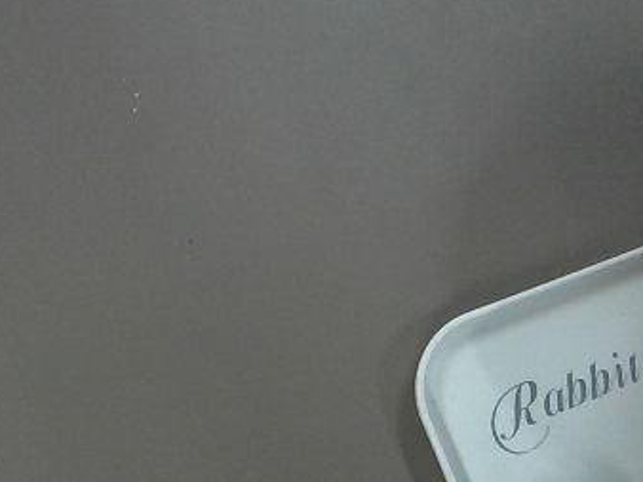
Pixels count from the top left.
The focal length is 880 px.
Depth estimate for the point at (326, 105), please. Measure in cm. Estimated at 39.8 centimeters.
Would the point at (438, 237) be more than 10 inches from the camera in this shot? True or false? True
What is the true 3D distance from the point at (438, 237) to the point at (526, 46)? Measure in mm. About 102 millimeters.
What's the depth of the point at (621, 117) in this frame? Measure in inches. 16.7 inches, roughly.
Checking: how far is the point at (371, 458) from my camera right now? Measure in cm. Roughly 36.2 centimeters from the viewpoint.
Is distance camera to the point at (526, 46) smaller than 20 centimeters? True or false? False
